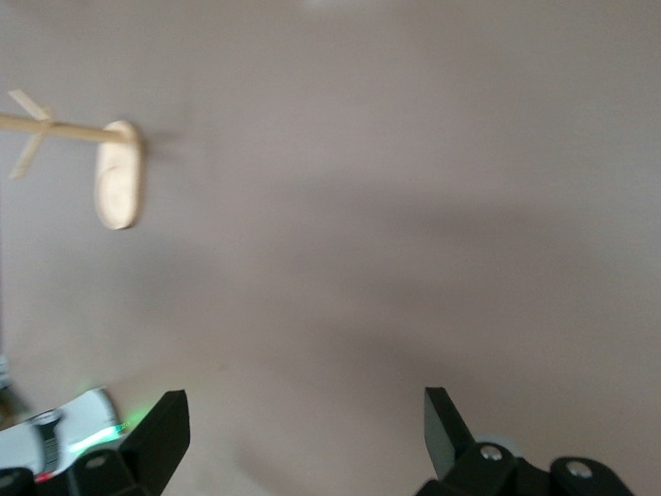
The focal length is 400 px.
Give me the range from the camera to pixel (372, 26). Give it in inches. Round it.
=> Roughly 19 in from the viewpoint.
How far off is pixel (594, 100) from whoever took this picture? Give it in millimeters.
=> The camera is 370 mm from pixel (594, 100).
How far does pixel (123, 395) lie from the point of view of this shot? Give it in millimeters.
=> 932 mm or so.
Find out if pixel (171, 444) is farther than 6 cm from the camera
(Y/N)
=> Y
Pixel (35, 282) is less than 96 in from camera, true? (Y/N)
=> Y
